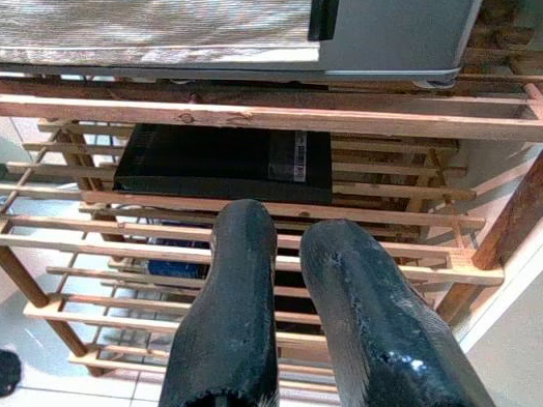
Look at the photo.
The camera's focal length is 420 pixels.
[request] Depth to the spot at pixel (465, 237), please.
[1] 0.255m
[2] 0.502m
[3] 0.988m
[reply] 2
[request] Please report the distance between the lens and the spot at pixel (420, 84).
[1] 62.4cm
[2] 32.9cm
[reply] 2
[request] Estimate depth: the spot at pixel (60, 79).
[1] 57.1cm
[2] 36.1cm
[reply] 2
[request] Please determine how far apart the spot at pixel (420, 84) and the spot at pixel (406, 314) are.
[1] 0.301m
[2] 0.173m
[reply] 1
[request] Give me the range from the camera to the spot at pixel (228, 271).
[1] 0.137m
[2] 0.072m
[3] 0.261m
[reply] 2
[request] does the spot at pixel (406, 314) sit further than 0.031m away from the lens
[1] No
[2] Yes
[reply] 2
